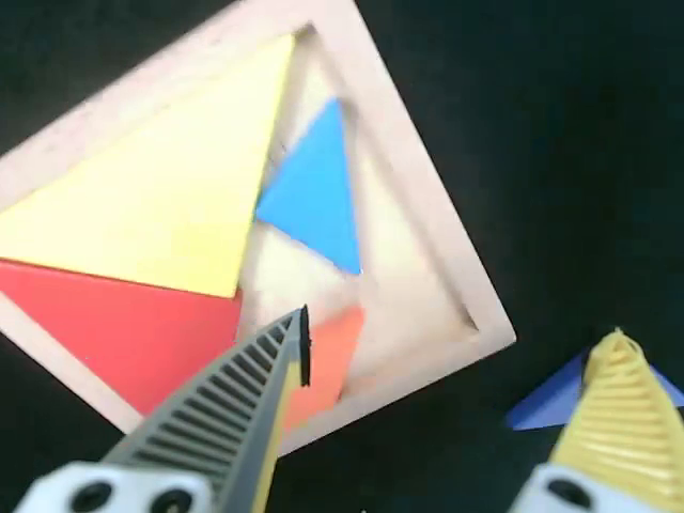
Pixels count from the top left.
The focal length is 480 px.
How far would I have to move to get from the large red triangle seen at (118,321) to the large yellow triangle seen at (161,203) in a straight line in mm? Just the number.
38
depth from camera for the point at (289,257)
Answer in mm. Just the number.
136
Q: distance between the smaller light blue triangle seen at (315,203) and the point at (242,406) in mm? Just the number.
55
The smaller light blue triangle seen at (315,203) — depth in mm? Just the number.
127
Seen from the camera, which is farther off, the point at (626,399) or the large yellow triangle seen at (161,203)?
large yellow triangle seen at (161,203)
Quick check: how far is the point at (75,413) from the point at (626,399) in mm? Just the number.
152
